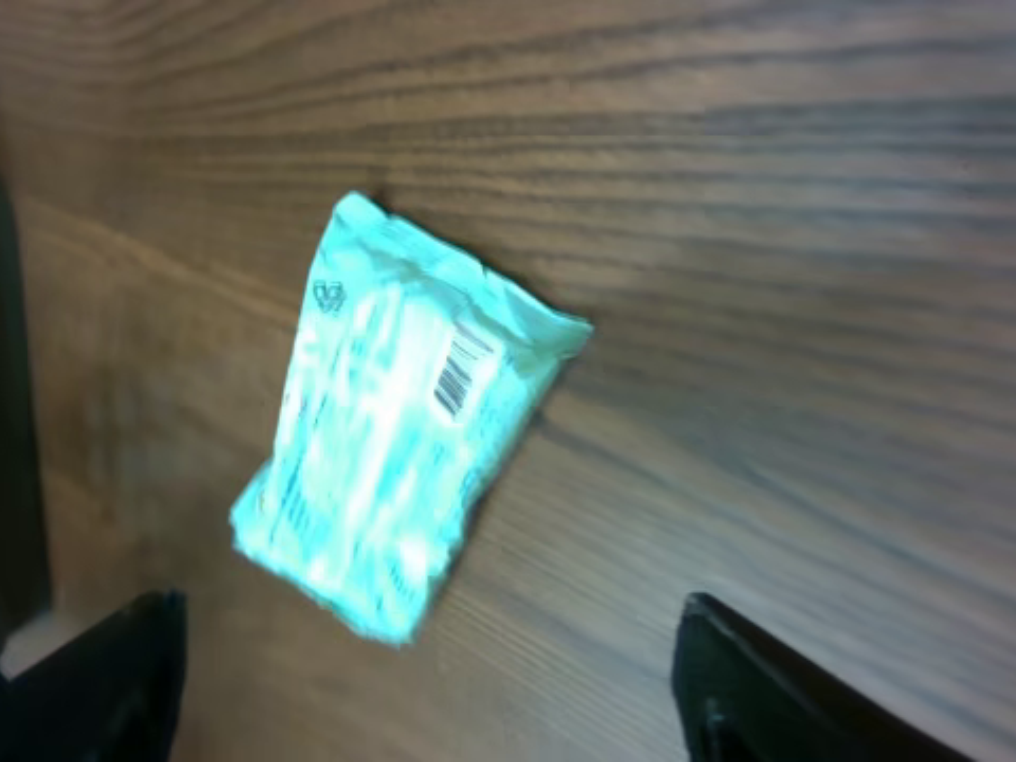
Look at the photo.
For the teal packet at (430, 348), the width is 7.1 cm.
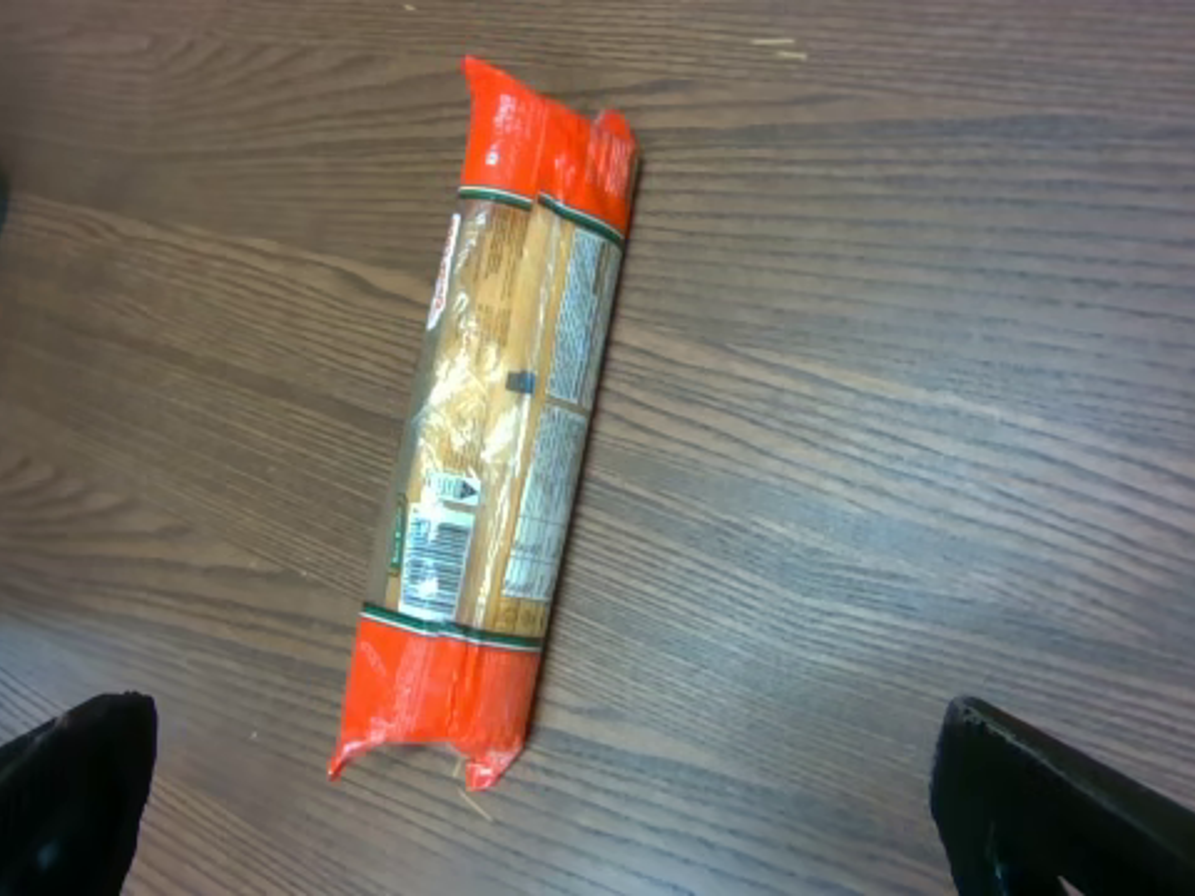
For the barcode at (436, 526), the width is 2.5 cm.
